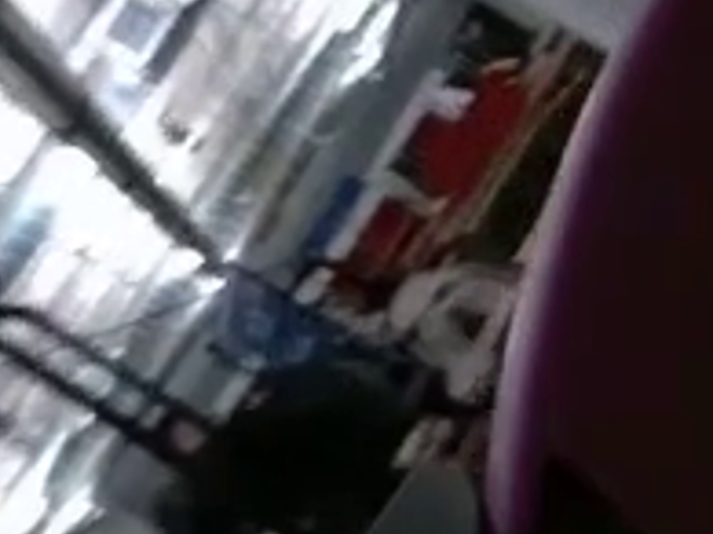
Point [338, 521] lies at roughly 0.7 metres from the camera.
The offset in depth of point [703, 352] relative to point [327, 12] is -4.7 metres.
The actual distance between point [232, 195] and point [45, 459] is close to 1.3 metres.
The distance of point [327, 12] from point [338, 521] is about 4.3 metres.
